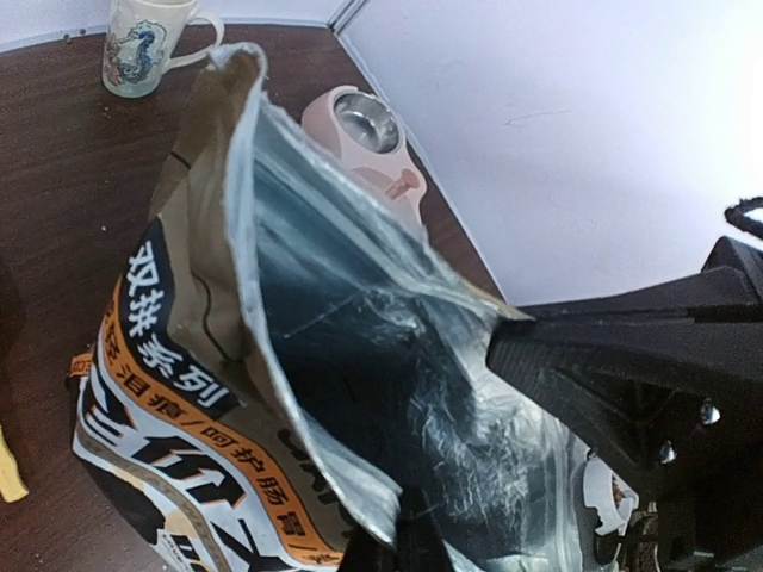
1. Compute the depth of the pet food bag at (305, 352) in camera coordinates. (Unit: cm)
The range from the camera to the pet food bag is 12.0 cm.
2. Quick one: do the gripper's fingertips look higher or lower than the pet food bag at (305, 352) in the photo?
The gripper's fingertips are lower in the photo.
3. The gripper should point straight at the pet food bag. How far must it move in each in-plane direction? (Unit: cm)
To line the gripper up with the pet food bag, it should move 2.8 cm left and 2.2 cm up.
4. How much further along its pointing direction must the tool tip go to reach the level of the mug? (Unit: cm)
To be level with the mug, the gripper must still advance 29.7 cm.
